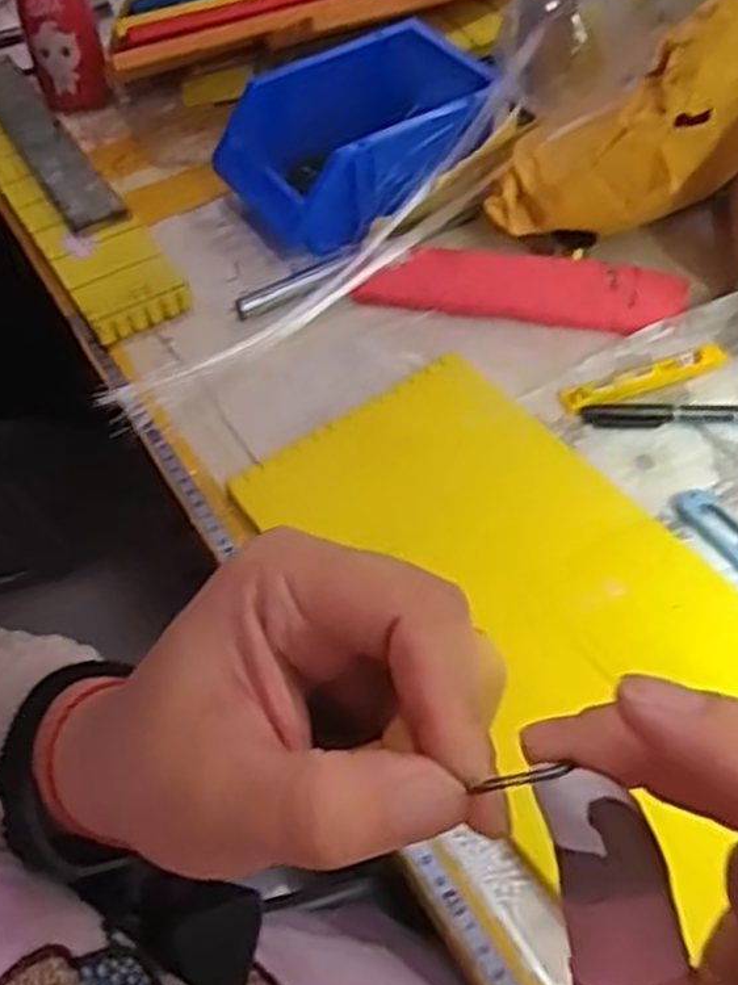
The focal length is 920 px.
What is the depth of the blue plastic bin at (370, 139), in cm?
65.4
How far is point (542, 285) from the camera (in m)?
0.573
